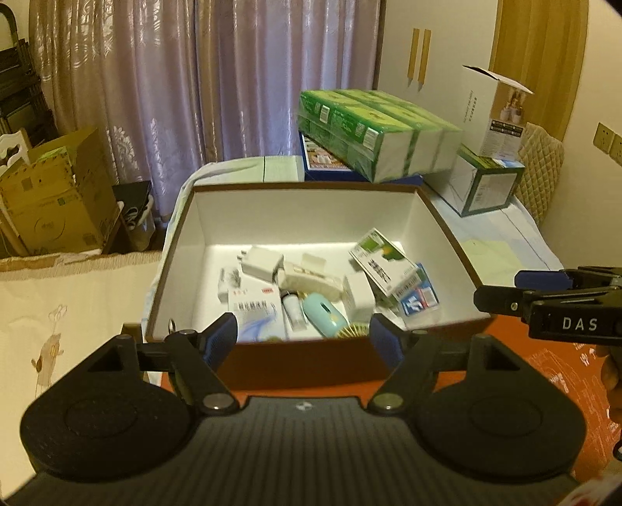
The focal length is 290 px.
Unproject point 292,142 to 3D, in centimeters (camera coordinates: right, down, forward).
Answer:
(-6.4, -56.8, 150.2)

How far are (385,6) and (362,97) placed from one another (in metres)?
0.995

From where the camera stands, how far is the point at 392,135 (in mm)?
413

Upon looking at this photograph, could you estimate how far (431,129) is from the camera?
0.452m

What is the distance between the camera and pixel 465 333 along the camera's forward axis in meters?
0.254

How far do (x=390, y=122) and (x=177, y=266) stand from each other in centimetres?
39.5

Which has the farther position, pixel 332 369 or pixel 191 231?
pixel 191 231

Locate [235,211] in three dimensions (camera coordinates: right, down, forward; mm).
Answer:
(-103, -54, 423)

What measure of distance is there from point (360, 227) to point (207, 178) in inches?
14.52

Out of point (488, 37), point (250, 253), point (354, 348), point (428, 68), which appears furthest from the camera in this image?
point (428, 68)

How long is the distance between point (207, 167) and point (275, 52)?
0.900 meters

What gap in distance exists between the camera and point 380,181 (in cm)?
47.1

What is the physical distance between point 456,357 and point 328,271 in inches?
14.01

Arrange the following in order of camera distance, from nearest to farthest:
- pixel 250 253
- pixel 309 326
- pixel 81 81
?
pixel 309 326 → pixel 250 253 → pixel 81 81

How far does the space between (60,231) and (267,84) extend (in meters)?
1.150

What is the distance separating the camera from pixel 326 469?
41 mm

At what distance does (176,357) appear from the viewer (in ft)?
0.262

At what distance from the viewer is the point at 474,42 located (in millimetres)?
579

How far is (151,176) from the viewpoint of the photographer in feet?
4.890

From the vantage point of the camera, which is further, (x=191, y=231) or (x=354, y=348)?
(x=191, y=231)

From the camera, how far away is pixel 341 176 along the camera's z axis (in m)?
0.499

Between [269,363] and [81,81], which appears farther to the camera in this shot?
[81,81]

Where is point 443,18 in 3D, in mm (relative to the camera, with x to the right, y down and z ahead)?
(474, -776, 668)
